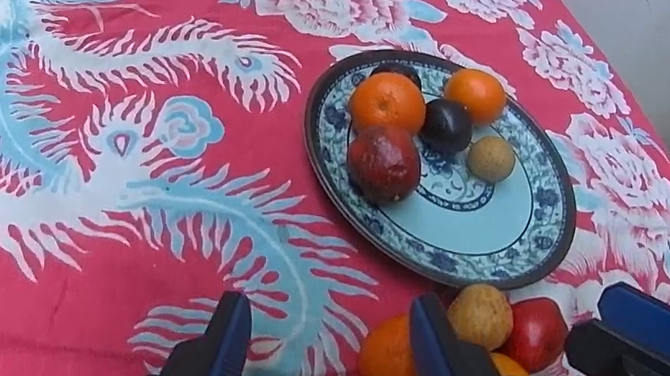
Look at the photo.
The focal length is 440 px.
Which side edge of the image is the small tan fruit at (491, 158) close to, right or left? Answer: Right.
Suppose a light puff of air blows the dark red fruit at (383, 162) slightly toward the camera's right. Do the dark red fruit at (383, 162) and the small tan fruit at (491, 158) end up closer together or further apart? Answer: Closer together.
A crop window starts centred on the image; to bring it closer to the blue-patterned plate at (518, 232), should it slide left or right? Answer: Right.
A crop window starts centred on the image; to move it farther from the blue-patterned plate at (518, 232), should it slide left or right? Answer: Left.
Hit the dark plum sideways toward the nearest side edge of the frame. Which way is that, right or left? Answer: Right.
